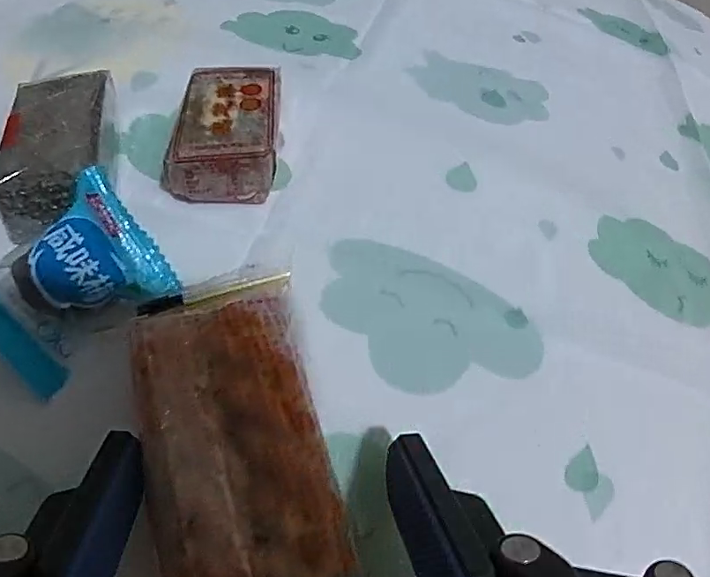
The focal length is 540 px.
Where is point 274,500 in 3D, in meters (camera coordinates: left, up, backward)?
(0.016, -0.044, -0.106)

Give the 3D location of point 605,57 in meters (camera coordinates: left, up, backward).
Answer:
(-0.148, 0.129, -0.267)

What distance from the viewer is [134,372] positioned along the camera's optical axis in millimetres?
120

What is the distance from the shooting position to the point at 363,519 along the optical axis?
12.2 centimetres

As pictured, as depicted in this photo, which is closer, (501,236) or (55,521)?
(55,521)

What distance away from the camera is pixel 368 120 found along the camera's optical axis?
7.93 inches

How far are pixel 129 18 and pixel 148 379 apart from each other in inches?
8.15

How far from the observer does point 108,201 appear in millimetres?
137

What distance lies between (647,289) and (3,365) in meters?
0.209

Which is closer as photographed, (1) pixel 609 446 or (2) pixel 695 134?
(1) pixel 609 446

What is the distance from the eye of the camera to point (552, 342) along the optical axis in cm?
15.7

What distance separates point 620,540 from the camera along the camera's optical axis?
0.411 ft

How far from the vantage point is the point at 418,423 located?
137 mm

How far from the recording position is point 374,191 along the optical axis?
7.12 inches

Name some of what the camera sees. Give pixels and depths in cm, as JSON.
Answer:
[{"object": "cloud-print tablecloth", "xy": [538, 131], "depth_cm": 21.4}]

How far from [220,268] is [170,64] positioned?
11.4 cm

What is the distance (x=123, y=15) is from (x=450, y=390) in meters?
0.237

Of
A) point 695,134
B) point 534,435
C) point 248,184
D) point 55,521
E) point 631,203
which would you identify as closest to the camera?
point 55,521
